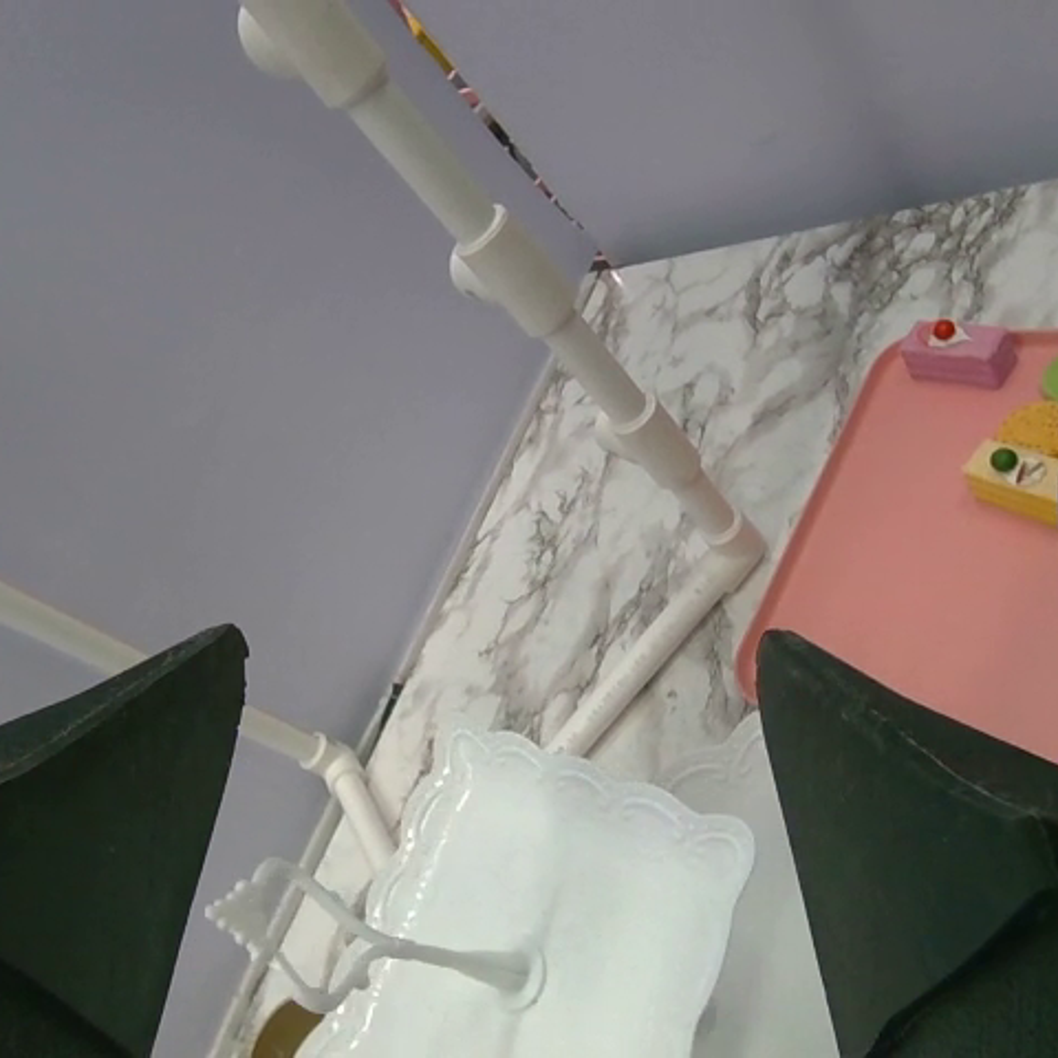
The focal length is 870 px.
Prompt: Give me the width of the small toy pastry at pixel (x=975, y=353), please. Measure in centimetres. Roughly is fine.
Response: 4cm.

Prompt: The small toy pastry at pixel (x=975, y=353): how long in centimetres? Roughly is fine.
Response: 7cm.

Prompt: need distance the small toy pastry at pixel (x=975, y=353) to the pink rectangular tray at pixel (x=924, y=585)
Measure in centimetres. Roughly is fine.
Response: 16cm.

